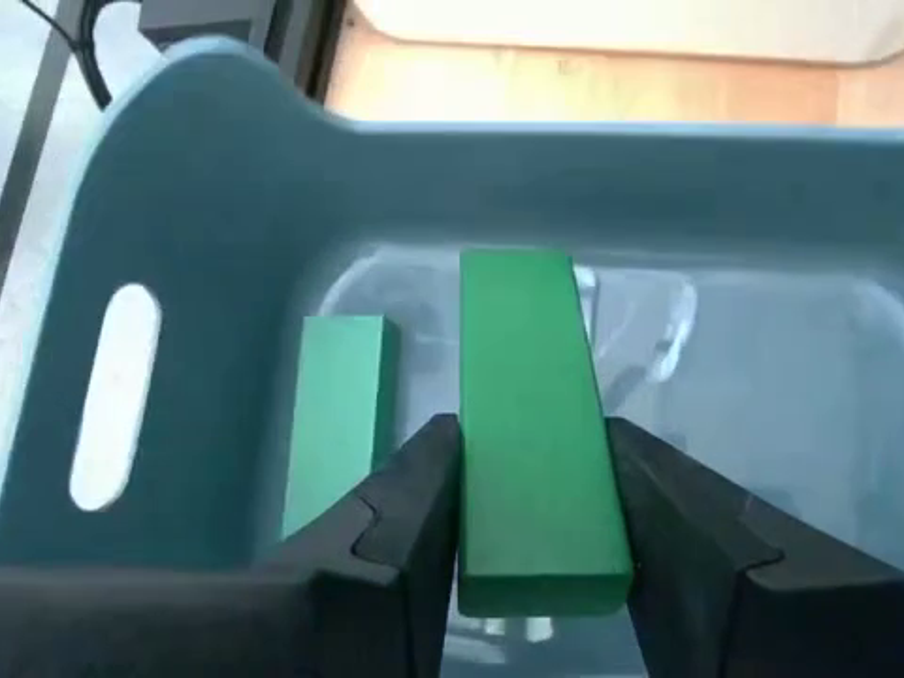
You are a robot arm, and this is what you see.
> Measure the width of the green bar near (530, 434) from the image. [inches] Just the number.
0.9
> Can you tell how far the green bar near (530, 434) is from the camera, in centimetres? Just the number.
9.5
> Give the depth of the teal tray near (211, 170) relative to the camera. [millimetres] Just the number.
137
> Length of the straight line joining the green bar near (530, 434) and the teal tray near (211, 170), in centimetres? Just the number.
9.6
